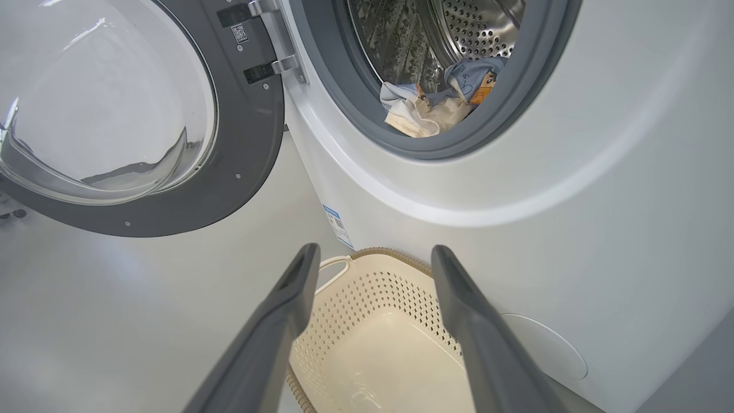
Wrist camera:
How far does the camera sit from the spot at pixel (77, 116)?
The spot at pixel (77, 116) lies at roughly 33.1 centimetres from the camera.
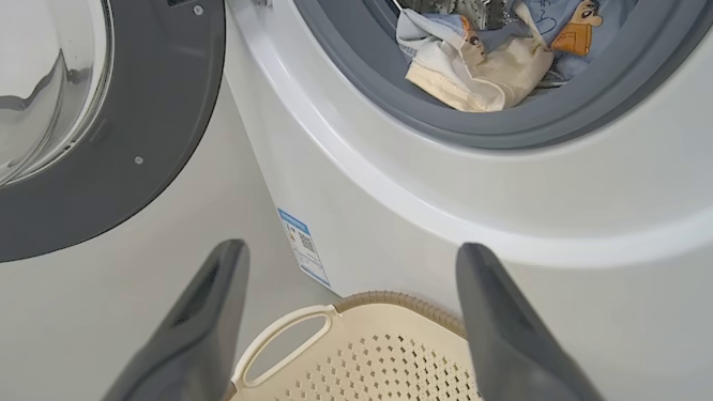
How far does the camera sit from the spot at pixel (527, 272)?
The spot at pixel (527, 272) lies at roughly 35.2 centimetres from the camera.
